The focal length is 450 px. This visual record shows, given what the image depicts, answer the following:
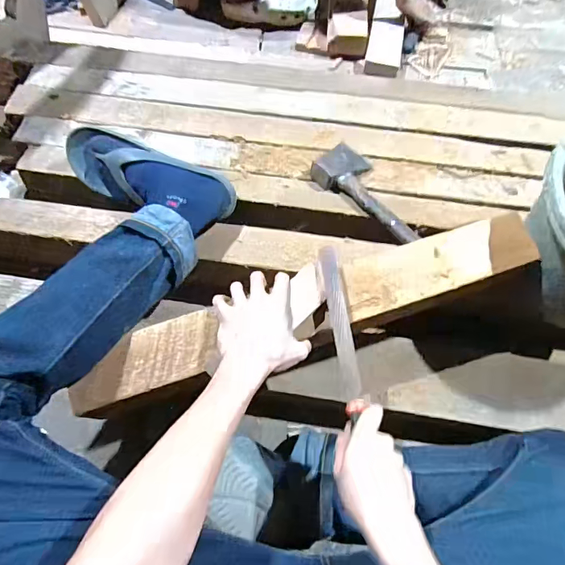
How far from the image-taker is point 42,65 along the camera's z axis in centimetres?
93.4

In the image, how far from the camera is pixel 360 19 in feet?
3.880

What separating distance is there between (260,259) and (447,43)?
3.298 ft

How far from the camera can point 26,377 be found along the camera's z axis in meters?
0.463

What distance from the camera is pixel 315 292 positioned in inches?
22.69

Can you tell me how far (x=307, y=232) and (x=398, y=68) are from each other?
686 mm

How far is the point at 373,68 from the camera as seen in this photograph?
3.954 feet

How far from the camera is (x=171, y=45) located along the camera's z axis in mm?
1162

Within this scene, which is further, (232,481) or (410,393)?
(410,393)

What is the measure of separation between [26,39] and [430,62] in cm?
101.6

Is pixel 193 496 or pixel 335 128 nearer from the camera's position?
pixel 193 496

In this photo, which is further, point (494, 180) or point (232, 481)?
point (494, 180)

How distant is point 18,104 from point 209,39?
0.583 m

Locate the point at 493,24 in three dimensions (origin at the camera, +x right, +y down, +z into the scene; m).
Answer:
(0.635, -0.776, 1.348)

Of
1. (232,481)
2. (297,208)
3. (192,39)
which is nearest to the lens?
(232,481)

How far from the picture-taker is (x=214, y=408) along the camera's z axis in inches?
16.59

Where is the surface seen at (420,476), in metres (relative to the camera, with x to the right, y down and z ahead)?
(0.188, 0.264, 0.611)

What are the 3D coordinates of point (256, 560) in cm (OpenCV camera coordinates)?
(-2.6, 27.9, 44.9)

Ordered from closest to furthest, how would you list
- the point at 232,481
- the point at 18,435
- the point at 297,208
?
the point at 18,435, the point at 232,481, the point at 297,208

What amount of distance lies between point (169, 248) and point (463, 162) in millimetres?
594

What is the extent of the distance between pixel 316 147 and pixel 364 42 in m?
0.540

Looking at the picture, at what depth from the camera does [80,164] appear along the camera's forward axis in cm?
73.9

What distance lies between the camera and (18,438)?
0.426m
